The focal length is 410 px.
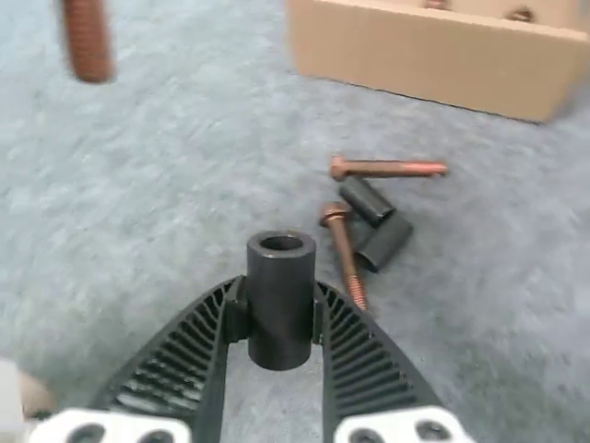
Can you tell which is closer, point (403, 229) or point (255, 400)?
point (255, 400)

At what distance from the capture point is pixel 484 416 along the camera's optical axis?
205mm

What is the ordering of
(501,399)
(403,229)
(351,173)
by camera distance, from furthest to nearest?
(351,173)
(403,229)
(501,399)

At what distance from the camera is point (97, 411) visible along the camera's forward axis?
2.92 inches

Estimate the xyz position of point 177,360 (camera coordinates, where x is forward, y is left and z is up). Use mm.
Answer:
(90, 27, -30)

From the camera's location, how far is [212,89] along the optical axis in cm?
33.6

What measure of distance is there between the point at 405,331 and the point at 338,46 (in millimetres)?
197

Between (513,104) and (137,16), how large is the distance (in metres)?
0.341

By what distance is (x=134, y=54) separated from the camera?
1.205 feet

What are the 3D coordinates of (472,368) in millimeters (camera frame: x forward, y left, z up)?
(216, -87, -76)

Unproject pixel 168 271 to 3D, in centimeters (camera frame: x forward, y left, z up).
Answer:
(26.2, 8.5, -3.1)

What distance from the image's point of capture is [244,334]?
0.401ft

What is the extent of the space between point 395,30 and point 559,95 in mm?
108

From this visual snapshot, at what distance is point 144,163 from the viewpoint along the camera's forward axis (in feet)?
1.006

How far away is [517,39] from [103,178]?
285 millimetres

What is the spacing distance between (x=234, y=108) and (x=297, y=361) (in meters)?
0.242

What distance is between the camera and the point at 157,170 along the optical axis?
302 mm

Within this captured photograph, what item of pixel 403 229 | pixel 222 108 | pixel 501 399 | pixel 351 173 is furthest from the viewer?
pixel 222 108

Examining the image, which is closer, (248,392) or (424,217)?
(248,392)

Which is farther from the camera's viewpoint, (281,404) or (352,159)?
(352,159)

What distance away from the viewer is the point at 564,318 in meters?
0.222

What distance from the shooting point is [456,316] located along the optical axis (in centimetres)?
22.9

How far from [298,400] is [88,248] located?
0.555ft
